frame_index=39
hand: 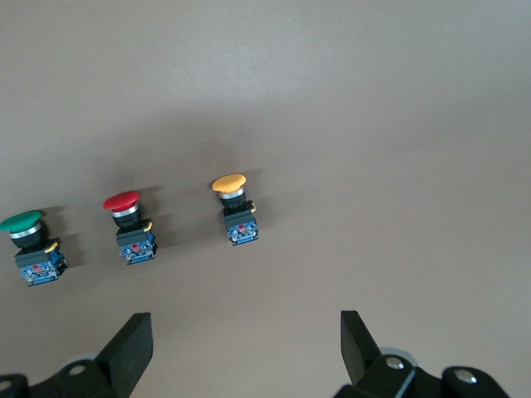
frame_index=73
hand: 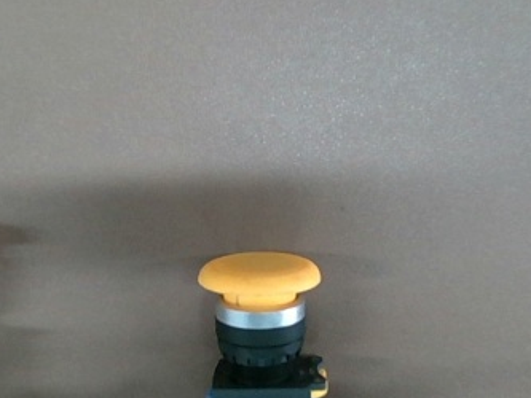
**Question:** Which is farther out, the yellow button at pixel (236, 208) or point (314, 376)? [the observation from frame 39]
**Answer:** I think point (314, 376).

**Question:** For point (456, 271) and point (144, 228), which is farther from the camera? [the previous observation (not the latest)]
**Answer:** Point (456, 271) is farther.

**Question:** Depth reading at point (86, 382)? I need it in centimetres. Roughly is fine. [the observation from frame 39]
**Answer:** 10 centimeters.

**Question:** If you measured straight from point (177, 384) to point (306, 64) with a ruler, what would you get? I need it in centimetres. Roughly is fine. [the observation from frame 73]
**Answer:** It comes to 12 centimeters.

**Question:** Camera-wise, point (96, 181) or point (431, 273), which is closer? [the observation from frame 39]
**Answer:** Point (96, 181) is closer.

